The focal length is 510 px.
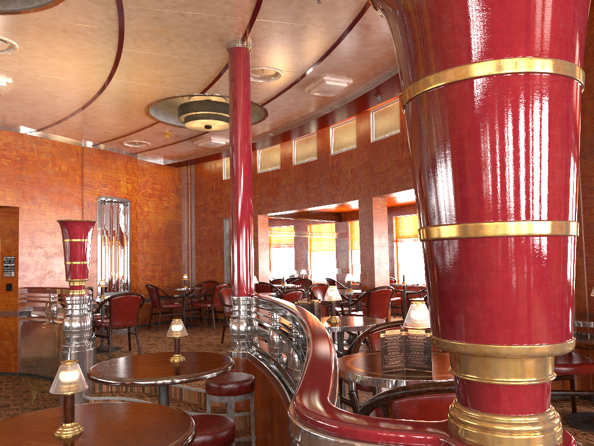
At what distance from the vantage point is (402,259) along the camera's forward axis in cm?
1068

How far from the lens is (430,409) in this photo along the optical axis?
142 cm

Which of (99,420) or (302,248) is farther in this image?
(302,248)

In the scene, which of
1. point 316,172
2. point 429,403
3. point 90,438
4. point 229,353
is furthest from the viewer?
point 316,172

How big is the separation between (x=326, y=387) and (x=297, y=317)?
1.62 m

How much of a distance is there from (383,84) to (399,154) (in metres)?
1.24

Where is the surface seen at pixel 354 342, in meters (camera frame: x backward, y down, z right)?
(-2.94, 0.64, 0.33)

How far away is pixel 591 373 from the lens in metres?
3.30

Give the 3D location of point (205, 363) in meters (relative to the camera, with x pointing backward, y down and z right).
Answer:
(-3.05, 0.79, -0.54)

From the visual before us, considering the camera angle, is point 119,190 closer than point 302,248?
Yes

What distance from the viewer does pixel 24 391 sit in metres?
6.50

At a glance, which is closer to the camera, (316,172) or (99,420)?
(99,420)

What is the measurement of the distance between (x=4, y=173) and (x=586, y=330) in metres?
7.53

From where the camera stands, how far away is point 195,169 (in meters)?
10.9

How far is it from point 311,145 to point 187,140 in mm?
2083

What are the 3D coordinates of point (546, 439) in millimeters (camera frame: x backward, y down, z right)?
(-747, 304, 362)

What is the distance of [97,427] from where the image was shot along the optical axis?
189 centimetres

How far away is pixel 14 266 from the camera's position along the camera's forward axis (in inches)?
296

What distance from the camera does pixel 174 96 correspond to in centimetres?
628

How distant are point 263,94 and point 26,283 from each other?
4539 mm

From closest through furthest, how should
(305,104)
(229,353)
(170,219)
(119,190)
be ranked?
(229,353) < (305,104) < (119,190) < (170,219)

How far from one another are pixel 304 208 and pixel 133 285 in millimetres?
3463

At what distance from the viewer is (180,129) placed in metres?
7.87
